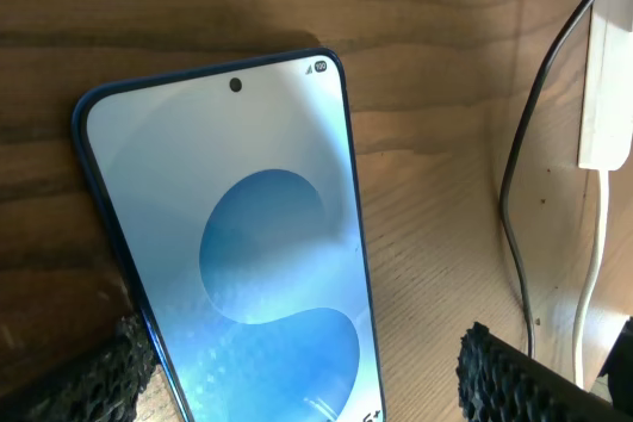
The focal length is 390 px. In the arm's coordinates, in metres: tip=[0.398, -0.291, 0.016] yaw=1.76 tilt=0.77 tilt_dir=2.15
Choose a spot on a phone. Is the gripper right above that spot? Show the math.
Phone: pixel (216, 143)
Spot straight below the gripper: (256, 325)
Offset right in the image ≈ -0.011 m
Offset up in the image ≈ 0.050 m
Image right, in the arm's axes = (cos(yaw), sin(yaw)) = (cos(1.76), sin(1.76)) = (-0.188, 0.982)
Image up, in the arm's axes = (-sin(yaw), cos(yaw)) = (-0.982, -0.188)
Move = offset right × image right + offset up × image up = -0.011 × (-0.188, 0.982) + 0.050 × (-0.982, -0.188) = (-0.047, -0.020) m
New position = tip + move = (0.398, -0.291) + (-0.047, -0.020) = (0.351, -0.311) m
Length of the move = √((-0.047)² + (-0.020)²) = 0.051 m
Lined up (within 0.02 m)? 0.051 ≥ 0.02, so no
